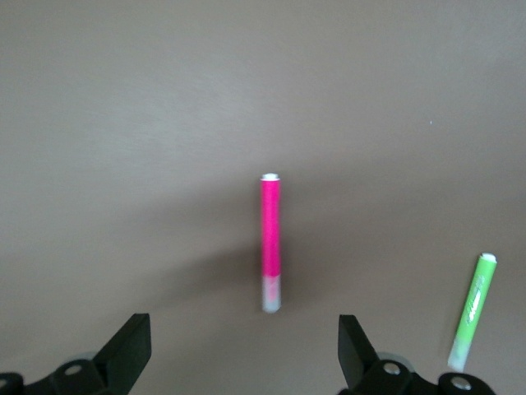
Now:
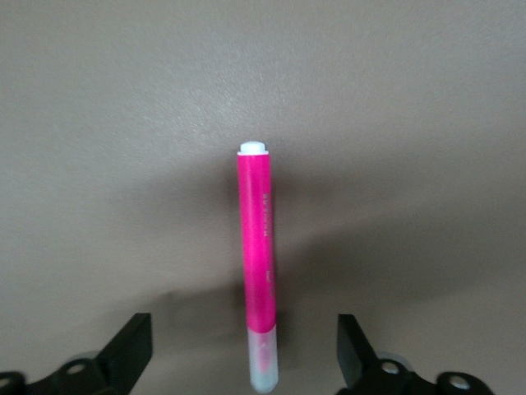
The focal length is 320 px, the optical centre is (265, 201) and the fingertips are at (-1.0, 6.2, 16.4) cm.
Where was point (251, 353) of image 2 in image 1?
[264, 289]
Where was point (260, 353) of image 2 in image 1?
[270, 289]
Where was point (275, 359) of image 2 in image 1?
[279, 293]
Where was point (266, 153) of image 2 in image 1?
[278, 179]
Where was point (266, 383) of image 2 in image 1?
[273, 307]
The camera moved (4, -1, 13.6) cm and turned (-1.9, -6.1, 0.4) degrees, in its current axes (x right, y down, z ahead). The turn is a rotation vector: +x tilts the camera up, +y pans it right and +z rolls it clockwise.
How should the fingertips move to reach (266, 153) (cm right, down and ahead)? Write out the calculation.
Same point in image 1: (278, 179)
Lens distortion: small
With the camera's turn undone = (278, 179) rotated by (1.9, 6.1, -0.4) degrees = (312, 168)
Shift in x = 312 - 266 = 46 px
Pixels from centre = 312 - 265 = 47 px
Depth = (focal length * move right - pixels from centre * move ahead) / shift = (320 * 4 - 47 * 13.6) / 46 = (1280 - 639.2) / 46 = 640.8 / 46 = 13.9 cm
Right of the camera = (x - centre x) * depth / focal length = (266 - 265) * 13.9 / 320 = 0.0 cm
Down from the camera = (y - centre y) * depth / focal length = (153 - 201) * 13.9 / 320 = -2.1 cm
From the fingertips = (right, down, depth) - fingertips = (0.0, -2.1, 13.9) - (-1.0, 6.2, 16.4) = (1.0, -8.3, -2.5) cm
Between the fingers? no
